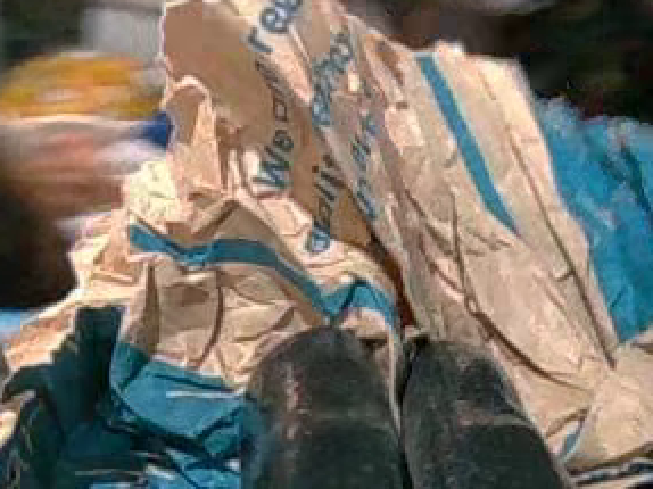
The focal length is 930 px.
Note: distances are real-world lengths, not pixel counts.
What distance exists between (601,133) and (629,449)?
0.064 m

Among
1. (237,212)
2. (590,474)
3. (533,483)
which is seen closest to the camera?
(533,483)

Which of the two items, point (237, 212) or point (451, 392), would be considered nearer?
point (451, 392)

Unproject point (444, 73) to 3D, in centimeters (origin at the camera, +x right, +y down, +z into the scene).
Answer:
(1.8, -2.6, 14.5)

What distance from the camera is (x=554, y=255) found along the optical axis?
132 mm

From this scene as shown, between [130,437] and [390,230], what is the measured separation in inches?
1.65

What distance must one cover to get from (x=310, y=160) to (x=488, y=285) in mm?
29

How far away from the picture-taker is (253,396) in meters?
0.087

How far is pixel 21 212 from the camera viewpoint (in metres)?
0.875

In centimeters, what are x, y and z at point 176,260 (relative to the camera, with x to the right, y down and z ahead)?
(-2.0, 0.2, 12.0)

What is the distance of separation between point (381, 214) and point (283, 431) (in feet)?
0.170

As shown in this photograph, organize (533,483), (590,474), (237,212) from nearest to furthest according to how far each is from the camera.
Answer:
(533,483), (590,474), (237,212)

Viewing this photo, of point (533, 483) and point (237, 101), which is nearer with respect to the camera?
point (533, 483)

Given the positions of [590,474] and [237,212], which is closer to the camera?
[590,474]

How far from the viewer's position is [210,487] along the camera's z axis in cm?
11.1

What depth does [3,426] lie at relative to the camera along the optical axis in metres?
0.111

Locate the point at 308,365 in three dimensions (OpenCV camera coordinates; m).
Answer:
(-0.002, 0.011, 0.085)

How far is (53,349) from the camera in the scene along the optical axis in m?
0.115

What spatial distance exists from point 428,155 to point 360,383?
6.1 centimetres

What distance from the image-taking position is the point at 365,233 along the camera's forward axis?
0.121 meters

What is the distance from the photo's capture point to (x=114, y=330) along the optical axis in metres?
0.119

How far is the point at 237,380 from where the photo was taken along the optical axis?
116 mm
